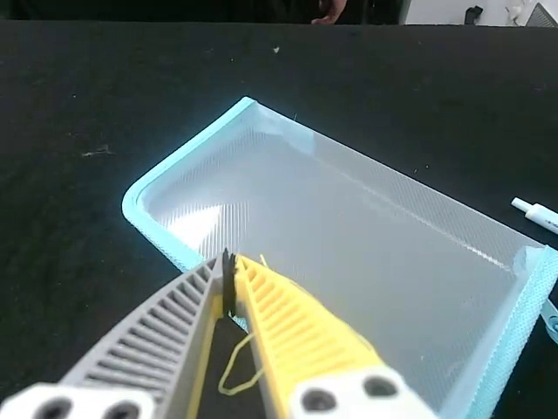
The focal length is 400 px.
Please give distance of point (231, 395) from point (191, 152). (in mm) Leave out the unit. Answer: 164
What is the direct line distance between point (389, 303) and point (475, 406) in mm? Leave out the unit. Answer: 58
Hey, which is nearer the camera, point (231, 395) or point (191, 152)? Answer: point (231, 395)
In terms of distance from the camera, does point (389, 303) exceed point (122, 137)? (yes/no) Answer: No
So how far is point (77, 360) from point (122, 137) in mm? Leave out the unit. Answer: 167
